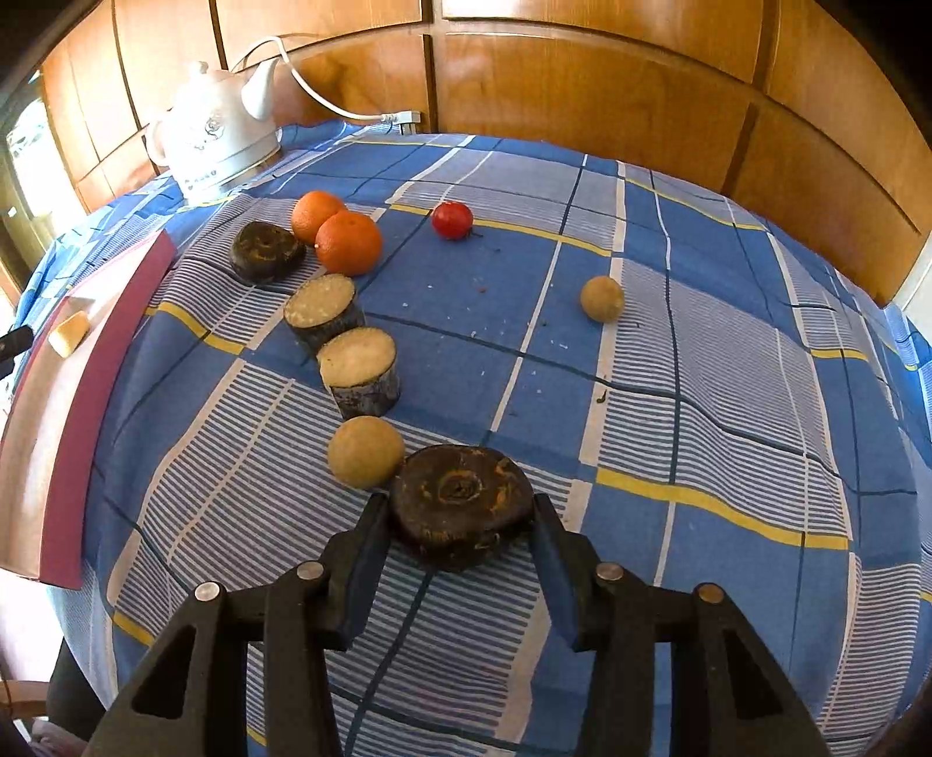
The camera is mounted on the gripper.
<question>Which one is physically more compact, the dark round fruit at (x=458, y=503) or the small red fruit at (x=451, y=219)?
Options: the small red fruit | the dark round fruit</question>
<answer>the small red fruit</answer>
<question>quick one: does the dark round fruit at (x=458, y=503) move right or left to get to the blue plaid cloth at (x=735, y=435)?
Options: left | right</question>
<answer>right</answer>
<question>which way does the small red fruit at (x=451, y=219) move in the image to get to the dark round fruit at (x=458, y=503), up or down?
Options: up | down</question>
<answer>down</answer>
